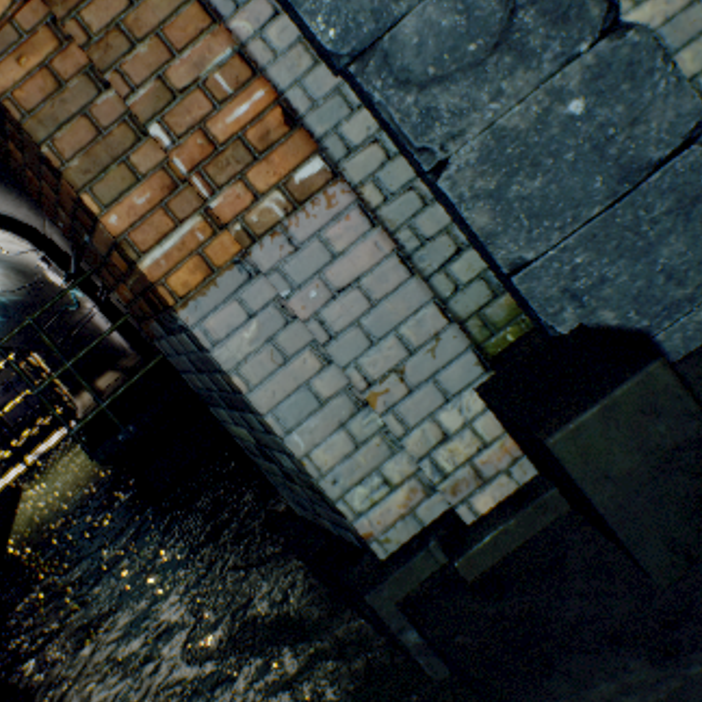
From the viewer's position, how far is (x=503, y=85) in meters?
1.96

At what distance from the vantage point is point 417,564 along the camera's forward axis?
7.71ft

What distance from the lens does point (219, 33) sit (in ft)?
6.23

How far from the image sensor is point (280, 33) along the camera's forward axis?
2.03 metres

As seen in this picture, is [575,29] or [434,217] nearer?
[575,29]

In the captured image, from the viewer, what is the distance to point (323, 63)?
207 cm

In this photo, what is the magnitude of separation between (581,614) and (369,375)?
81 centimetres

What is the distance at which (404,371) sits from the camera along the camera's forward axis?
2.18 meters

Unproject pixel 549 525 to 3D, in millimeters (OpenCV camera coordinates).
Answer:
(551, 500, 2218)

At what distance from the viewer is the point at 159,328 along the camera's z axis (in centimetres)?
261

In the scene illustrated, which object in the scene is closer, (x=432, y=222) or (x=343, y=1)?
(x=343, y=1)

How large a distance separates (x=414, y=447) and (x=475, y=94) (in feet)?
3.44

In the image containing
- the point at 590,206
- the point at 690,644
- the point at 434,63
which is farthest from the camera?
the point at 590,206

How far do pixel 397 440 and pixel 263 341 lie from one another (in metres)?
0.56

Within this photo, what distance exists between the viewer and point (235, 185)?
199 cm

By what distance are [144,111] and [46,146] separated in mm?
364

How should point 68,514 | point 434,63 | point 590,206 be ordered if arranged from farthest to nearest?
point 68,514, point 590,206, point 434,63

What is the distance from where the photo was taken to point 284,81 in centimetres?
206

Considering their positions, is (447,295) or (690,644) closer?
(690,644)

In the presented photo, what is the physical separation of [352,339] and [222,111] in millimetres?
778

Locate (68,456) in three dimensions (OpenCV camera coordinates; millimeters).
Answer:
(-6361, 2338, 14780)

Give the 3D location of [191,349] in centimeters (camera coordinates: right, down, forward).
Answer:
(-58, -1, 243)

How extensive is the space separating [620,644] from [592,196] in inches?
45.1
